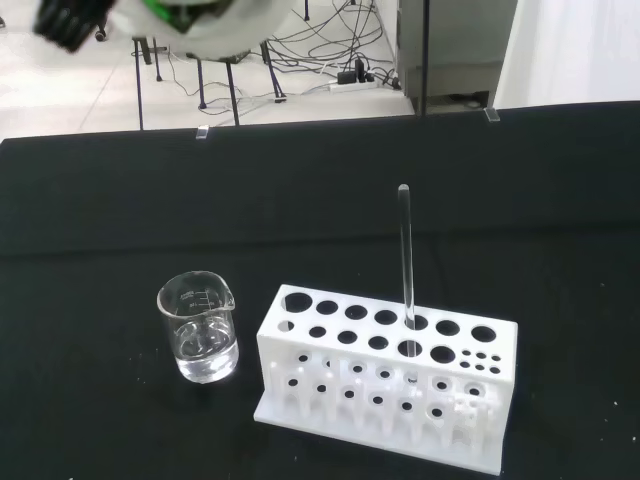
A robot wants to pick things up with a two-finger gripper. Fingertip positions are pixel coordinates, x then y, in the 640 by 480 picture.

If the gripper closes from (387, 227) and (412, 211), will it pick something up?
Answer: Yes

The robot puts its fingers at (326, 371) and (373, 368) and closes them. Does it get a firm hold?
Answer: No

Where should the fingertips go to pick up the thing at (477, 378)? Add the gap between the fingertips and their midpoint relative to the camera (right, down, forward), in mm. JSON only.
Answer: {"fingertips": [[383, 229], [390, 208]], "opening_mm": 27, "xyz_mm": [50, -17, 473]}

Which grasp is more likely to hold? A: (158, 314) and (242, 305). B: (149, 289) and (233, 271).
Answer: A

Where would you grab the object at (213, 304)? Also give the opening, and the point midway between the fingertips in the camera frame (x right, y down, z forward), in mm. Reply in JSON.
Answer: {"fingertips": [[151, 325], [242, 300]], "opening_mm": 90, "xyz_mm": [-124, 72, 608]}

